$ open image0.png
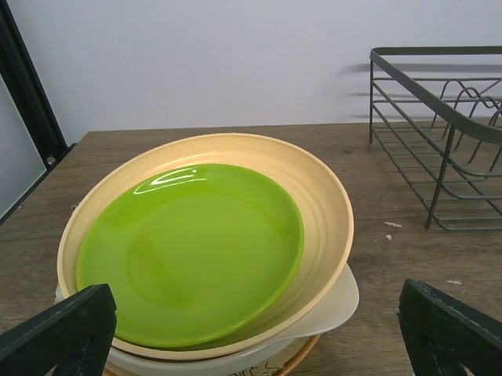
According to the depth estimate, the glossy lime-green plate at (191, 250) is 8.5 inches from the camera.
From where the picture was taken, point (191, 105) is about 18.1 inches away.
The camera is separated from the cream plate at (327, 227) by 8.2 inches.
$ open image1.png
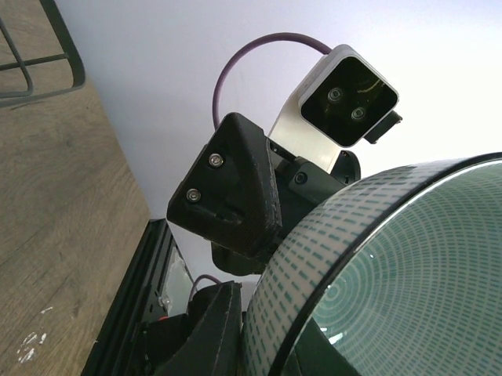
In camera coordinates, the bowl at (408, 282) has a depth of 4.8 inches.
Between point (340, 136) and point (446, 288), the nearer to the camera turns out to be point (446, 288).
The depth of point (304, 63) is 23.6 inches.
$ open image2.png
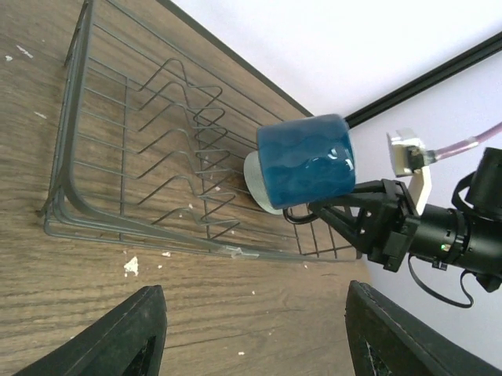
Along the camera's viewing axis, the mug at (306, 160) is 11.1 inches out.
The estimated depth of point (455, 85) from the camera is 29.8 inches.
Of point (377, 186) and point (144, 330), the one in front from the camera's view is point (144, 330).
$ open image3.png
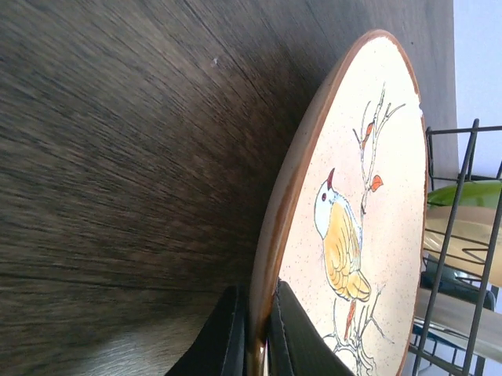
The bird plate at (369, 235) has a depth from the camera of 6.7 inches.
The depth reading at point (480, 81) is 18.6 inches.
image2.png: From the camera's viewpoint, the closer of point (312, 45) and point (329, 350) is point (329, 350).
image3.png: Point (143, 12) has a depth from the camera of 2.6 inches.
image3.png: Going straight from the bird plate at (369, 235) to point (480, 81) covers 18.2 inches.
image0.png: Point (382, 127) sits 18.3 inches from the camera.
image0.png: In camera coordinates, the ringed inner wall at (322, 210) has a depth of 8.7 inches.
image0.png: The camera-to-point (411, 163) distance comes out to 15.0 inches.
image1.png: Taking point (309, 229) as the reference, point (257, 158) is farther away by 2.3 inches.
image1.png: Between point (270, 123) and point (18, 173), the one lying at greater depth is point (270, 123).
